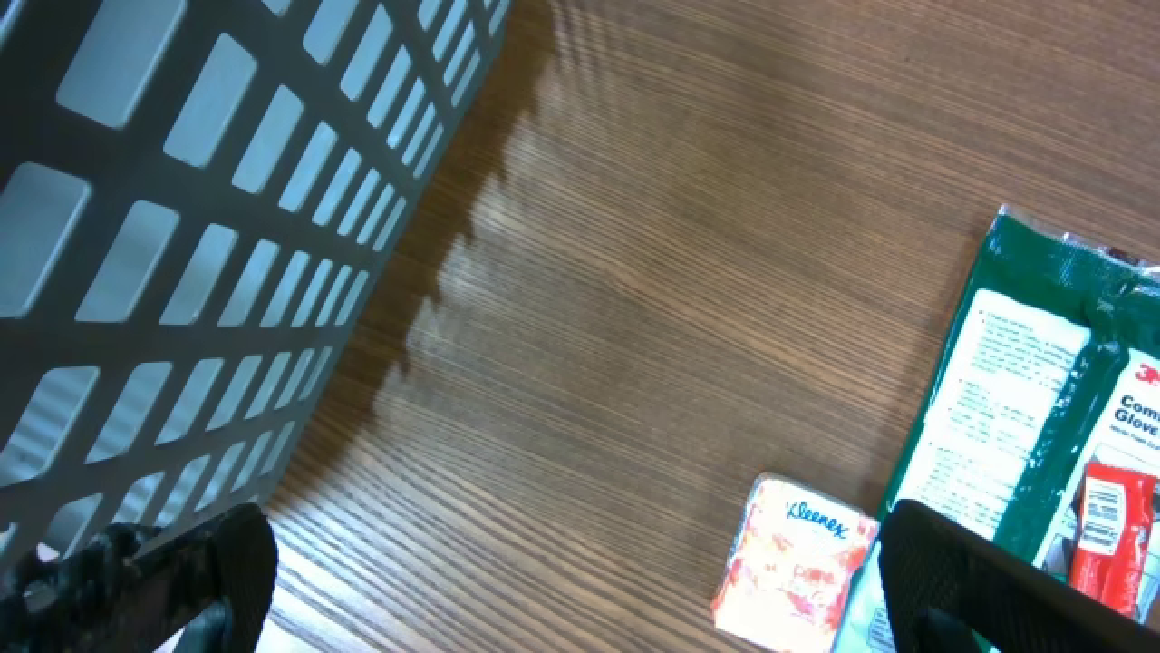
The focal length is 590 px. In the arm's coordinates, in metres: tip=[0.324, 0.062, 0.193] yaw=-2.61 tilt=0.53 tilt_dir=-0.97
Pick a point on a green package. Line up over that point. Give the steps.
Green package: at (1041, 405)
Where the gripper would land: (598, 425)
Error right in the picture ≈ 0.210 m
Error up in the picture ≈ 0.012 m
Picture right, in the arm's axes = (cos(yaw), sin(yaw)) = (cos(-2.61), sin(-2.61)) = (-0.862, -0.507)
Picture up, in the arm's axes = (-sin(yaw), cos(yaw)) = (0.507, -0.862)
Move = error right · picture right + error up · picture up = 0.210 · (-0.862, -0.507) + 0.012 · (0.507, -0.862) = (-0.175, -0.117) m
Target = tip + move = (0.324, 0.062) + (-0.175, -0.117) = (0.149, -0.055) m
Distance to move = √((-0.175)² + (-0.117)²) = 0.211 m
Lined up before moving (within 0.02 m)? 0.211 ≥ 0.02, so no
